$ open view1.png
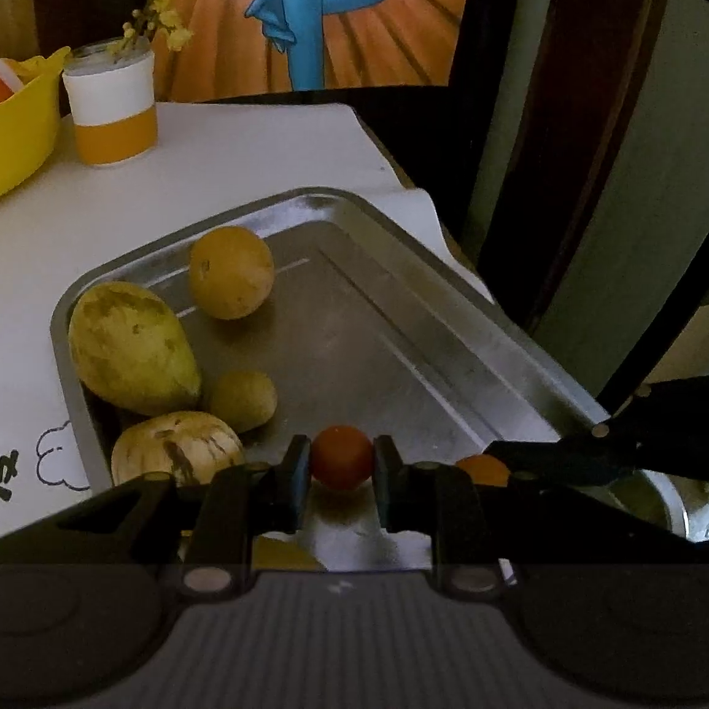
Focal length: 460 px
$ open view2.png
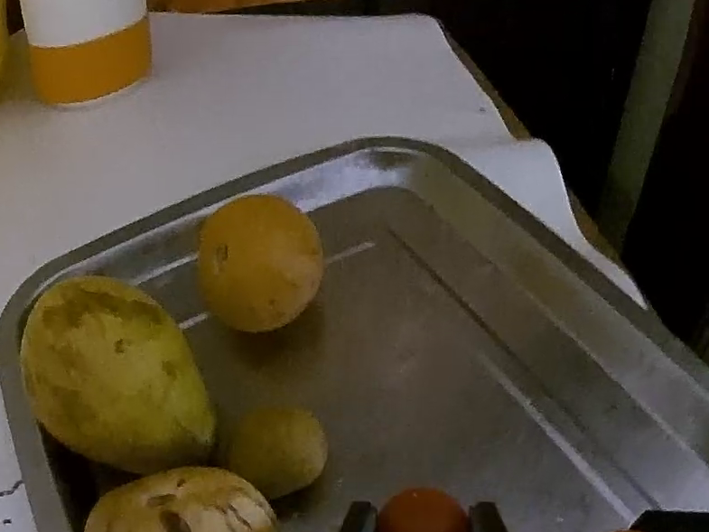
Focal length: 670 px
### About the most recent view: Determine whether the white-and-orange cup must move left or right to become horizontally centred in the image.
right

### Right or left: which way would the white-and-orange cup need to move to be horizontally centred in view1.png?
right

